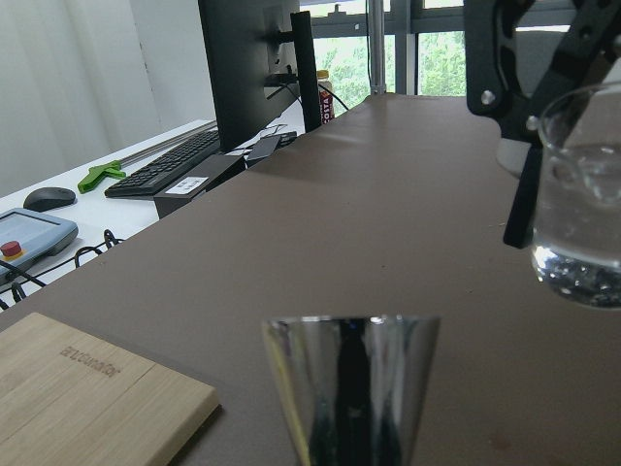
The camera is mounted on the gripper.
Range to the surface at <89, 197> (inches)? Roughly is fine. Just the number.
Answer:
41
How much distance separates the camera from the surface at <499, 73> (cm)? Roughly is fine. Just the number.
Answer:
16
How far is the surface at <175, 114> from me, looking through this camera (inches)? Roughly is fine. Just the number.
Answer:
90
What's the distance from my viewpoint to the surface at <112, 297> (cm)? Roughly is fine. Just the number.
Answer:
49
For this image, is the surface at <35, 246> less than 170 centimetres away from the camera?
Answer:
Yes
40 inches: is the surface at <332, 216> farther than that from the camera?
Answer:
No
